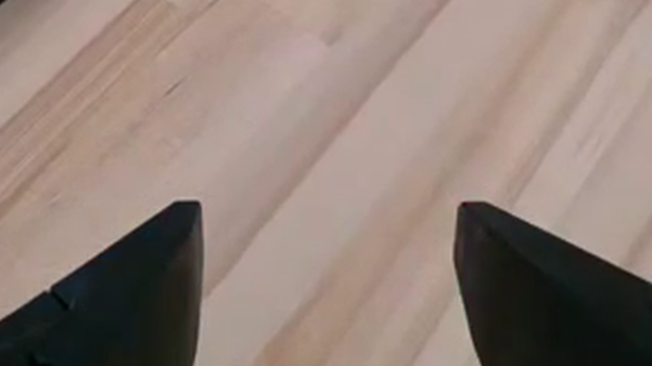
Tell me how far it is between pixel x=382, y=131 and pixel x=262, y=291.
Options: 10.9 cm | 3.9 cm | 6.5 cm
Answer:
6.5 cm
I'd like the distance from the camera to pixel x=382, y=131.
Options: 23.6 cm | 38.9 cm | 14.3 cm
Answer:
23.6 cm
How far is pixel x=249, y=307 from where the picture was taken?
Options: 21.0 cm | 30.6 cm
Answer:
21.0 cm
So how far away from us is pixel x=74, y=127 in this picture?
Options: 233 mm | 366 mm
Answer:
233 mm
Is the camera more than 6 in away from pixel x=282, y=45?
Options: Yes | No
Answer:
Yes
